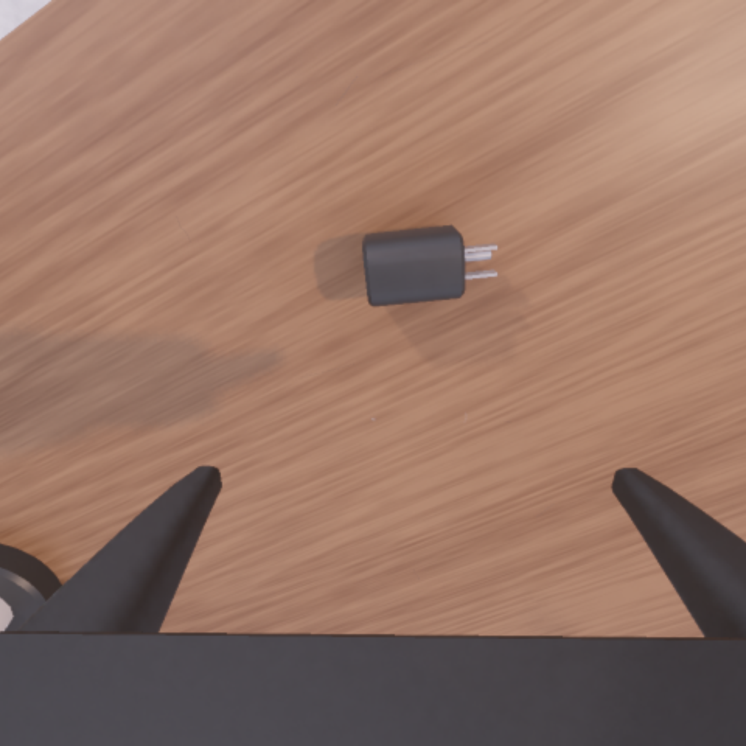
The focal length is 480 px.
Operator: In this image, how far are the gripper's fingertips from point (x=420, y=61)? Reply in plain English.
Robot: About 19 centimeters from point (x=420, y=61).
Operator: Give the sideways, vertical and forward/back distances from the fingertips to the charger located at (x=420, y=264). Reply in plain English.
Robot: Head 1 centimeter right, 3 centimeters up and 11 centimeters forward.
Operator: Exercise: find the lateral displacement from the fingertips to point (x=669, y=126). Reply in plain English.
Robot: Looks like 13 centimeters right.
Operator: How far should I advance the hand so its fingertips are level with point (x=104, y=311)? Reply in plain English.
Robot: 15 centimeters or so.
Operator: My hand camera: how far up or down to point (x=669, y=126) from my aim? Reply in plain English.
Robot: Move 9 centimeters up.
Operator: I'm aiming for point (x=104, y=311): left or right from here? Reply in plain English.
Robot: It's left for point (x=104, y=311).
